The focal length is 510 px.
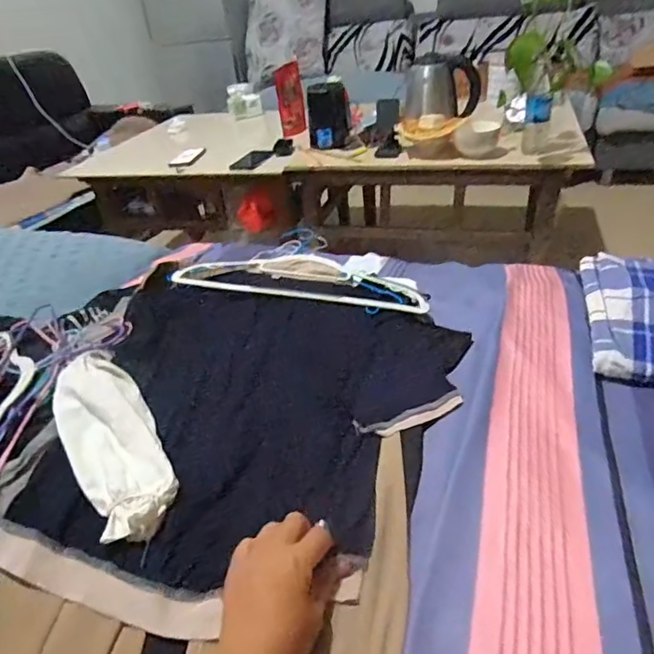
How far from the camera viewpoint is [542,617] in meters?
0.441

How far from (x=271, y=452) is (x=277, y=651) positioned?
0.241 metres

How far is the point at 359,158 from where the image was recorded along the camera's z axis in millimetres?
1483

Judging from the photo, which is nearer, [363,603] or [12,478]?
[363,603]

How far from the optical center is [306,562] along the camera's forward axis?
1.402 feet

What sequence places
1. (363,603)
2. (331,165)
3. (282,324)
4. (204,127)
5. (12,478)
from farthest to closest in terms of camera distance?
(204,127)
(331,165)
(282,324)
(12,478)
(363,603)

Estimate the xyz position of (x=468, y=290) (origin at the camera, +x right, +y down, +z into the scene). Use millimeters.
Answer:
(243, -62, 881)

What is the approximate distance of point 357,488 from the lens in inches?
21.50

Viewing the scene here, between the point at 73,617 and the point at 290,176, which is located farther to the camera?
the point at 290,176

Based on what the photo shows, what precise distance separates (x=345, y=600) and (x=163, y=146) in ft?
6.332

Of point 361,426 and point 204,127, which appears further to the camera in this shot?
point 204,127

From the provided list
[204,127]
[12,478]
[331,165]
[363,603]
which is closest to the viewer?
[363,603]

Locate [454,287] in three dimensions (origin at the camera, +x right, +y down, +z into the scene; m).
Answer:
(0.224, -0.069, 0.903)

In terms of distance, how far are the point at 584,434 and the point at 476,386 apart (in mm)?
139

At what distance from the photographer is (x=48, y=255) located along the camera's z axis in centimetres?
124.8

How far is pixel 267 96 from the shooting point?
2.153 meters

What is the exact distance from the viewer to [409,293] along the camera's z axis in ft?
2.767

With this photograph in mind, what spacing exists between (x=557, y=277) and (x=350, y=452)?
1.873ft

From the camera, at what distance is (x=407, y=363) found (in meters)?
0.737

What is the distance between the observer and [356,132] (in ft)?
5.155

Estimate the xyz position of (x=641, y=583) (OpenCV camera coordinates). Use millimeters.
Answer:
(276, 225, 451)

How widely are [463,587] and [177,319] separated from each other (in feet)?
1.799

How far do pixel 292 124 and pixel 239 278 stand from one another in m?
1.120
